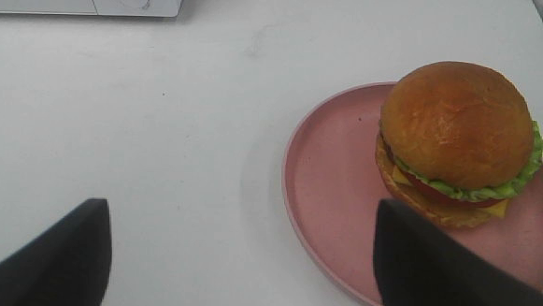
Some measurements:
### how far sideways is the pink plate seen at (328, 182) from the tool tip
(Unit: m) Leave out the unit. Use signs: + is right.
+0.075

### Estimate the left/right move needed to align the gripper with the burger seen at (456, 142). (Unit: m) Leave out the unit. Use signs: + is right.
+0.142

### Along the approach direction, how far is the pink plate seen at (328, 182) past the fingertips, in m? Leave out the unit.
0.238

### What's the along-axis gap between the gripper tips and the burger seen at (456, 142), in m? Leave out the unit.
0.174

